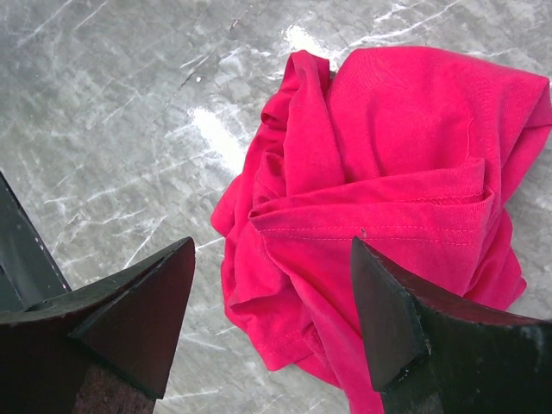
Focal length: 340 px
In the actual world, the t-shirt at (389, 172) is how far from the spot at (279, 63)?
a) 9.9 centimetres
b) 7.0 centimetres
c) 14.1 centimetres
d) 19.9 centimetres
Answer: c
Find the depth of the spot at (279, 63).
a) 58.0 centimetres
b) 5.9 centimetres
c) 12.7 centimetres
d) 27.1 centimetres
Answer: d
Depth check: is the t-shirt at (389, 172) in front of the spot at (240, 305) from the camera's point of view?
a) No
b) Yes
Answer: b
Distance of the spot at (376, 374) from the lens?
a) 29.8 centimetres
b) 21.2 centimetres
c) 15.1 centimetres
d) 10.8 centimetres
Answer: d
